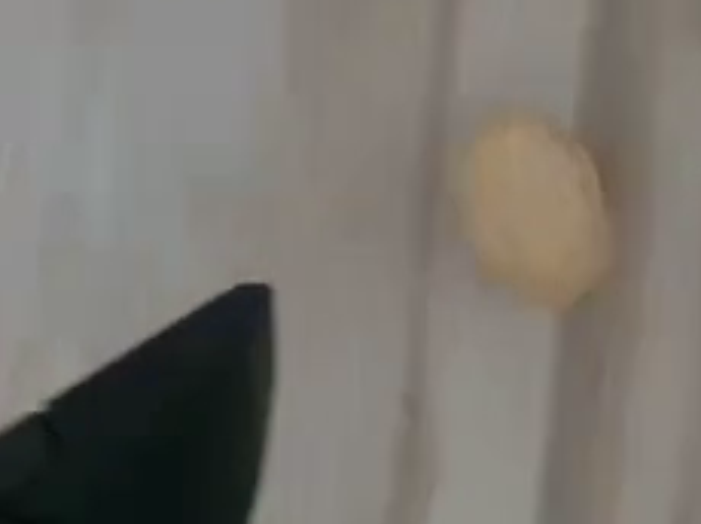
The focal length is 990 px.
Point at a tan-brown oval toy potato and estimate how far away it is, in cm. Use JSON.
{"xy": [531, 187], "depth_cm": 28.6}
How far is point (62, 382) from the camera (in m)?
0.30
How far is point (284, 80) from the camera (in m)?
0.30
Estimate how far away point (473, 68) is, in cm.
31.2
